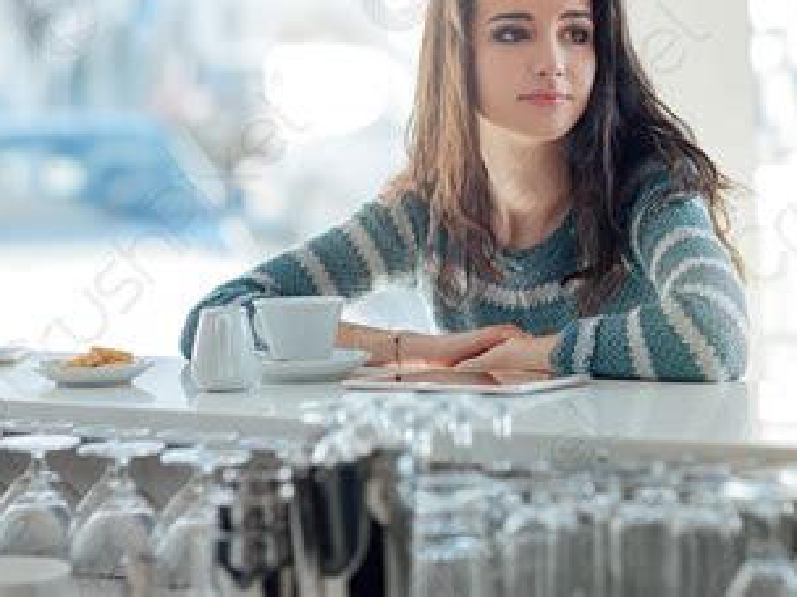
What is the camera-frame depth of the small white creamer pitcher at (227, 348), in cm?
237.3
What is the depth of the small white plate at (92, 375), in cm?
245.5
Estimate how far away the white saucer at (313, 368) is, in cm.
245.9
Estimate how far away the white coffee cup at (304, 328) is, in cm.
249.8
